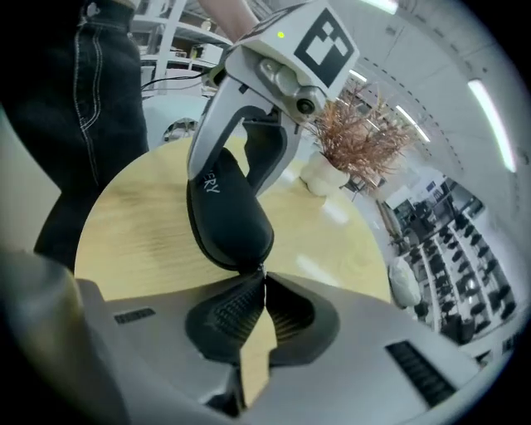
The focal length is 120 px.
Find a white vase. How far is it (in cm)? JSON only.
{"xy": [325, 174], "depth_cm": 23.9}
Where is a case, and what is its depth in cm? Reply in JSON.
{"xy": [225, 211], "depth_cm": 9.6}
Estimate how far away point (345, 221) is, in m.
0.279
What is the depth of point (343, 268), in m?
0.185
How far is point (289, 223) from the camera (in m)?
0.198
